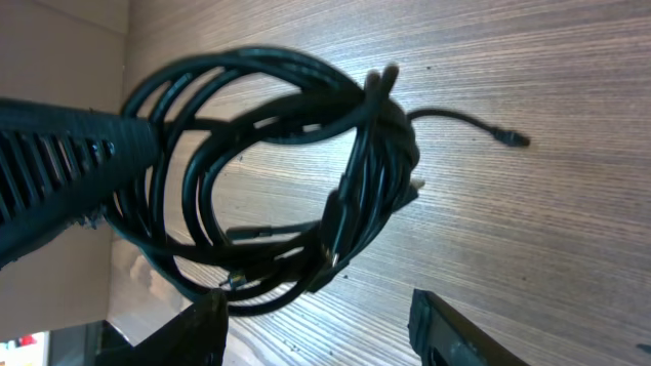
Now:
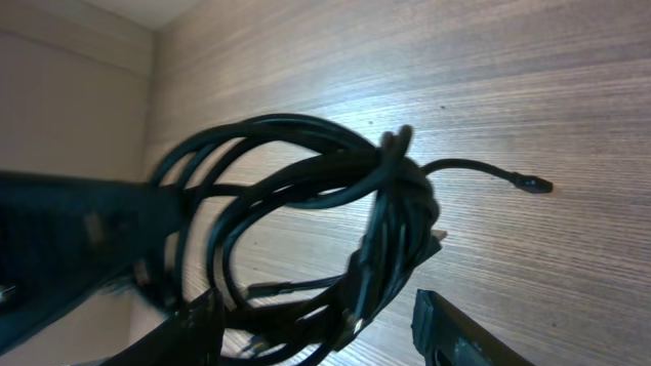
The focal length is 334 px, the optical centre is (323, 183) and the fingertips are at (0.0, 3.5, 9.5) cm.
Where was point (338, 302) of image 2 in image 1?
[316, 242]
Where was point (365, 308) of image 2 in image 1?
[341, 244]
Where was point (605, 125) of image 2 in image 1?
[585, 85]
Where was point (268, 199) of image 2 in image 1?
[247, 133]
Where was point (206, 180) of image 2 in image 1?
[185, 113]
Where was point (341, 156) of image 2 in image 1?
[324, 91]
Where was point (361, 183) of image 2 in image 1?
[343, 119]
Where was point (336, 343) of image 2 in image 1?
[312, 281]
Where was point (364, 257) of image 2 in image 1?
[344, 193]
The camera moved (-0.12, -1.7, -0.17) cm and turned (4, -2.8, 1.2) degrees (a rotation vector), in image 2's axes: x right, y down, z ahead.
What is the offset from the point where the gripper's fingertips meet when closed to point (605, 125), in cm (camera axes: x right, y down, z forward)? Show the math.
In image 1: (585, 85)
Lens distortion: small
Corrected for the turn = (585, 85) rotated by (-4, 2.8, -1.2) degrees = (605, 101)
Shift in y = 101 - 125 = -24 px
Pixels from centre = 101 - 183 = -82 px
Depth = (focal length * move down - pixels from centre * move ahead) / shift = (334 * (-1.7) - (-82) * (-0.17)) / (-24) = (-567.8 - 13.94) / (-24) = -581.74 / (-24) = 24.2 cm
Right of the camera ~ 20.7 cm
Down from the camera ~ -4.3 cm
Offset = (right, down, depth) - fingertips = (20.7, -4.3, 24.2) - (0.0, 3.5, 9.5) = (20.7, -7.8, 14.7) cm
Between the fingers? no
